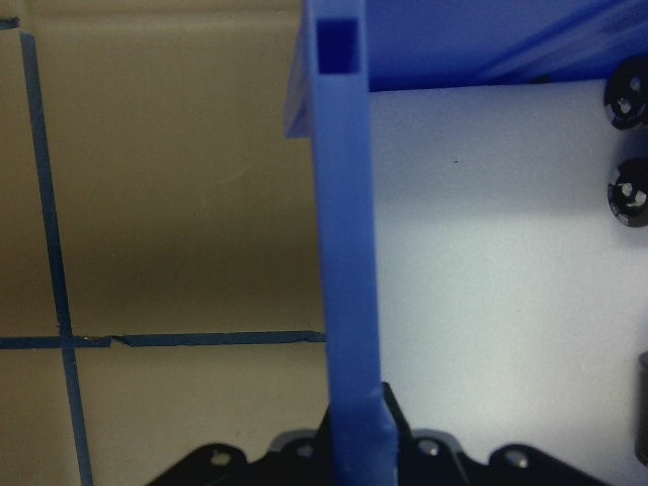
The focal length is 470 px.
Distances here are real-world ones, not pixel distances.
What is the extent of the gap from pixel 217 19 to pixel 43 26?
125 millimetres

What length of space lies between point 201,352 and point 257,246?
3.90 inches

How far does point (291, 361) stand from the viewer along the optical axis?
37.9 cm

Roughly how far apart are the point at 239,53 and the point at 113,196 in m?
0.14

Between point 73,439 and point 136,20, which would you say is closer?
point 136,20

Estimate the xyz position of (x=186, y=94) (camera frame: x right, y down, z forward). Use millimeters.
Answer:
(-103, -108, 342)

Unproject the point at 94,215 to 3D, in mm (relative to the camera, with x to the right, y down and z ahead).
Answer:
(-178, -21, 357)

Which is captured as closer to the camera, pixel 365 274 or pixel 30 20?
pixel 365 274

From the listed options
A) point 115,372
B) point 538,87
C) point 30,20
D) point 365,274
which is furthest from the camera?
point 115,372

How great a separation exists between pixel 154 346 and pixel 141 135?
0.545 feet

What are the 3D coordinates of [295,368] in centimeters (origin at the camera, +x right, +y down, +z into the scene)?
(-2.7, 10.2, 38.0)

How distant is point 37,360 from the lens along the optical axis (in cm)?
37.7

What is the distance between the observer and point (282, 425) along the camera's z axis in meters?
0.39

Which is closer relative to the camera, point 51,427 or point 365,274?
point 365,274

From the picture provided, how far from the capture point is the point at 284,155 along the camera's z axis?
1.150 ft

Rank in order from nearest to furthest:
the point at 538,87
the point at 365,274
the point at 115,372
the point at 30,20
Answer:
1. the point at 365,274
2. the point at 538,87
3. the point at 30,20
4. the point at 115,372

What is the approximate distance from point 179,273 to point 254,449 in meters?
0.16

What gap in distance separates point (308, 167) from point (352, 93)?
0.827 feet

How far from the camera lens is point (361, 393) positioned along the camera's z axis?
4.41 inches

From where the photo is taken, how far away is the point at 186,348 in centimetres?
37.7

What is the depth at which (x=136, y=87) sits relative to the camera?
1.117 feet

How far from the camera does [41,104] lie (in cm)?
34.2

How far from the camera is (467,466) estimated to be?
10.8cm
